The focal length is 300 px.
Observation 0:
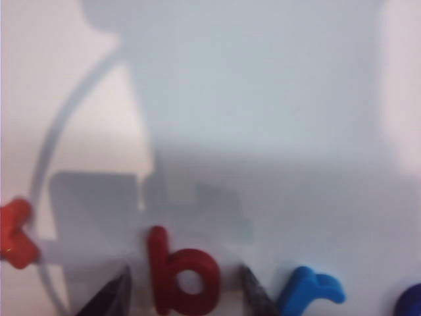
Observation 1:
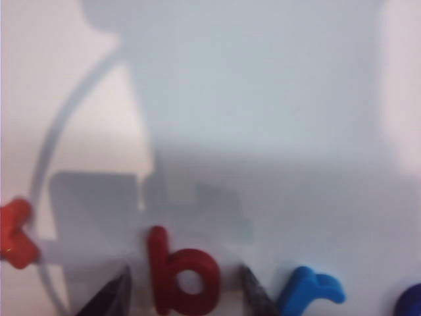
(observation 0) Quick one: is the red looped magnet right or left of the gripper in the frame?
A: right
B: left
B
